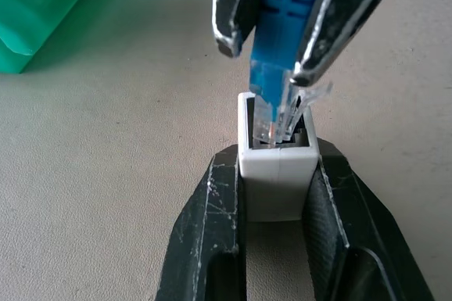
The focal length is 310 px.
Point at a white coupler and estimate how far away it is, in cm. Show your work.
Location: (276, 173)
Edges: (238, 157), (320, 157)
Apparent span = 320 − 238 = 82 px
Physical span ≈ 1.8 cm
Depth = focal length × physical span ÷ apparent span = 310 × 1.8 ÷ 82 = 6.8 cm
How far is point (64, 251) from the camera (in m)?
0.085
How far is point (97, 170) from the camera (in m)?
0.100
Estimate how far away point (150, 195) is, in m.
0.094
